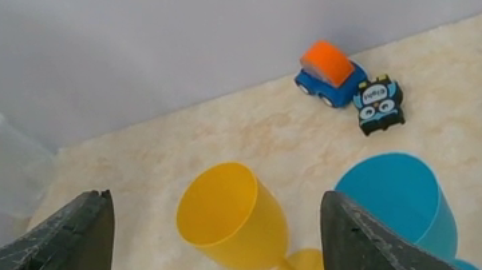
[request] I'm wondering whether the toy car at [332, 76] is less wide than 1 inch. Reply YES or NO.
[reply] NO
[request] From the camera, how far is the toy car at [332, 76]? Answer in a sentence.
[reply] The toy car at [332, 76] appears at a camera distance of 26.9 inches.
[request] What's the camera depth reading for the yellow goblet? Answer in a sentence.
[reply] Looking through the camera, the yellow goblet is about 18.8 inches away.
